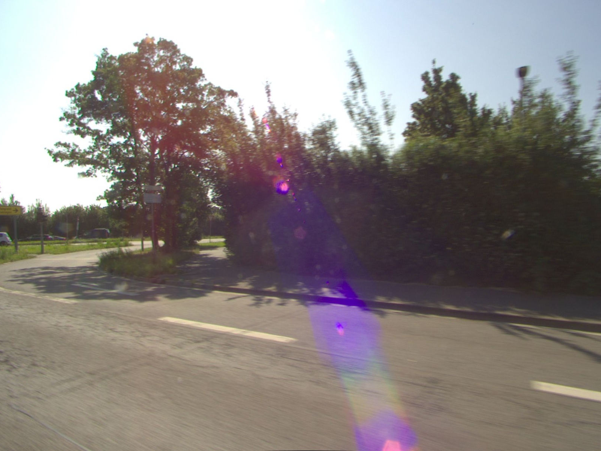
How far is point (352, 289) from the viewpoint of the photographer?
9.41 m

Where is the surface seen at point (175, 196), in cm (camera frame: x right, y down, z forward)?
(-730, -165, 2185)

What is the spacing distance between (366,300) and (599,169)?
5844 mm

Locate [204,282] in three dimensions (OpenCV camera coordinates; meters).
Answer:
(-2.97, 1.69, 11.43)

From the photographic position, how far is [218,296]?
9.49 meters

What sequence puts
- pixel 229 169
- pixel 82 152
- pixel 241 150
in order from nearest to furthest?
pixel 241 150, pixel 229 169, pixel 82 152

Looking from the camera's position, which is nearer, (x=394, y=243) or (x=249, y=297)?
(x=249, y=297)

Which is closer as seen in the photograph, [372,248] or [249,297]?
[249,297]

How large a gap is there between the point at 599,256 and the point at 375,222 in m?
5.17

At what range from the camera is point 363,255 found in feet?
35.6

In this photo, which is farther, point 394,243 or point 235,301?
point 394,243

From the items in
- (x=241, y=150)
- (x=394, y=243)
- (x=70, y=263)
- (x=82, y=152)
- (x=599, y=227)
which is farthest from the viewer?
(x=82, y=152)

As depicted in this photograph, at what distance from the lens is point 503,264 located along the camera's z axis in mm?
8863

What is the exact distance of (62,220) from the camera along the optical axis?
187 feet

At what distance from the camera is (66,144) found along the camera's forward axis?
75.7ft

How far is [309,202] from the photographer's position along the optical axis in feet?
40.9

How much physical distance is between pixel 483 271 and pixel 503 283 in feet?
1.66

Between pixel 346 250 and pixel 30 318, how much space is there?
7.63 meters

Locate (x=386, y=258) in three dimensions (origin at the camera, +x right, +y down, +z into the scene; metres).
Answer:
(2.57, 0.94, 10.90)

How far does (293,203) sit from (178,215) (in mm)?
15419

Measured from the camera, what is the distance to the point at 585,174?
817 centimetres

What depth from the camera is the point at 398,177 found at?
33.9 feet

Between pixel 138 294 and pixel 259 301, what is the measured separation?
11.5ft
